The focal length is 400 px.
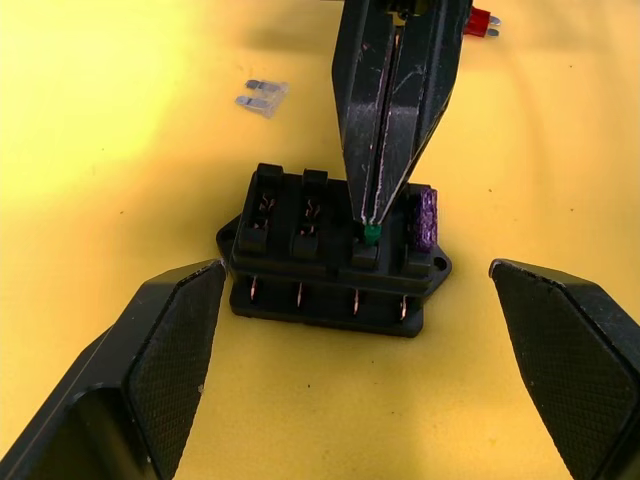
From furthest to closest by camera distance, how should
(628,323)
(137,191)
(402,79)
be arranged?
(137,191) > (402,79) > (628,323)

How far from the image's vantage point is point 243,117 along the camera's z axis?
6.87 inches

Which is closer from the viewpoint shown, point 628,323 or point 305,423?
point 628,323

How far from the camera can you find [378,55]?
102mm

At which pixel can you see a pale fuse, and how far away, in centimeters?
(262,98), 17.8 centimeters

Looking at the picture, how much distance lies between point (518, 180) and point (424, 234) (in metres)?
0.078

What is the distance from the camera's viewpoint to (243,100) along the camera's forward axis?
177mm

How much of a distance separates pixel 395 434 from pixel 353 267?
53mm

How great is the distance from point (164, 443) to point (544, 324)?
75mm

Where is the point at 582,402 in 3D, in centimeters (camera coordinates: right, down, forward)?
(4.7, 2.9, 6.8)

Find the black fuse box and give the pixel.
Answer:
(334,275)

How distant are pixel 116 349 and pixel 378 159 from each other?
78mm

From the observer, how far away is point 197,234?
14.9 cm

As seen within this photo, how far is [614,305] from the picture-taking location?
0.069 m

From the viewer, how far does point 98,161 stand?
163 mm

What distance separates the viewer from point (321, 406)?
12.2cm

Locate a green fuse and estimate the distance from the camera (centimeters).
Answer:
(372, 235), 11.1 centimeters

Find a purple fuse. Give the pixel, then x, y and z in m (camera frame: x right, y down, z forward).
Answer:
[423,218], at (0.029, -0.006, 0.108)

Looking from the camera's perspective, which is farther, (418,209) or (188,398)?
(418,209)

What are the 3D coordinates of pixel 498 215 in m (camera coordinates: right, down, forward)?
(0.070, -0.009, 0.152)

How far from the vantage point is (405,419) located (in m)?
0.121
